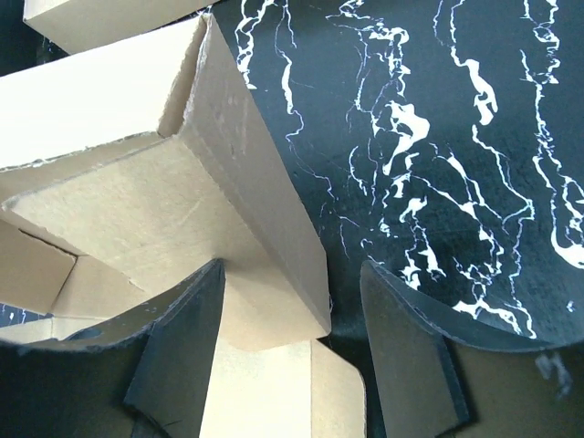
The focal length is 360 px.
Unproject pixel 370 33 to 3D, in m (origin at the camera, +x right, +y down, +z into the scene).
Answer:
(0.062, -0.155, 0.290)

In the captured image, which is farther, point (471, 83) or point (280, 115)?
point (280, 115)

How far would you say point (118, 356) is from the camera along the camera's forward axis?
61mm

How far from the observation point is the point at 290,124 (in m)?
0.301

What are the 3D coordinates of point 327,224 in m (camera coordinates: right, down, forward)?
(0.024, 0.002, 0.272)

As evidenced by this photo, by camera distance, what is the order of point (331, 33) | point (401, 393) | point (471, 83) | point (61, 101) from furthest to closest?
1. point (331, 33)
2. point (471, 83)
3. point (61, 101)
4. point (401, 393)

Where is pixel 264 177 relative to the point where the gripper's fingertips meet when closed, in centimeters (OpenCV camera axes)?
(-1.2, -3.9, 0.4)

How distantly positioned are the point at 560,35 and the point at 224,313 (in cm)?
28.3

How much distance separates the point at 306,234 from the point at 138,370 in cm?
14.8

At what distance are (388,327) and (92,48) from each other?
1.520 ft

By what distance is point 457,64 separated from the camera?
260mm

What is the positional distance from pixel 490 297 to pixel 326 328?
0.106 metres

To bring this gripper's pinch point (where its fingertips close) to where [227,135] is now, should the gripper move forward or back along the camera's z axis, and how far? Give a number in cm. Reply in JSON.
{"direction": "back", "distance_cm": 2.5}

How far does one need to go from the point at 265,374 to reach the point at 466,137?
224 mm

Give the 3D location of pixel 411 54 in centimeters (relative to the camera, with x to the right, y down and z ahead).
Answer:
(8.9, -13.0, 27.4)

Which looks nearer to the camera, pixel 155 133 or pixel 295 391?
pixel 155 133

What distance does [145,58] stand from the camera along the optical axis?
119 millimetres

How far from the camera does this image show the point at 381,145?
269 millimetres

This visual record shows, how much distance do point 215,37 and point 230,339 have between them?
0.557ft

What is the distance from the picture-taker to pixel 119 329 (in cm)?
7.9

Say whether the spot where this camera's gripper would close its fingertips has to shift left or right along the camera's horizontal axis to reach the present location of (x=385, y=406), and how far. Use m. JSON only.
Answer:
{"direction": "right", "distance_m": 0.030}

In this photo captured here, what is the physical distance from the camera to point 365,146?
27.3 cm

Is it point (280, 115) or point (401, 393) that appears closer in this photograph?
point (401, 393)

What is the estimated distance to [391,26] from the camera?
285 mm

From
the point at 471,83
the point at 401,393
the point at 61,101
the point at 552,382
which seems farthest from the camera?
the point at 471,83

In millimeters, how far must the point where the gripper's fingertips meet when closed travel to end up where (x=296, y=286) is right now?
28

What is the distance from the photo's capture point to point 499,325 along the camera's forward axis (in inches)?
8.63
